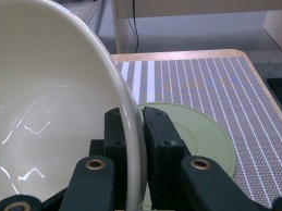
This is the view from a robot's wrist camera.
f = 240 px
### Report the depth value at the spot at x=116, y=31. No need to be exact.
162 centimeters

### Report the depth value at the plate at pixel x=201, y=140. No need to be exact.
28 centimeters

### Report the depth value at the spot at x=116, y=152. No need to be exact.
7 centimeters

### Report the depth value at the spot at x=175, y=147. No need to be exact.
7 centimeters

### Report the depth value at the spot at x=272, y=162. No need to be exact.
26 centimeters

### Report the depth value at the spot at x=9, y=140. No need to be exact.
16 centimeters

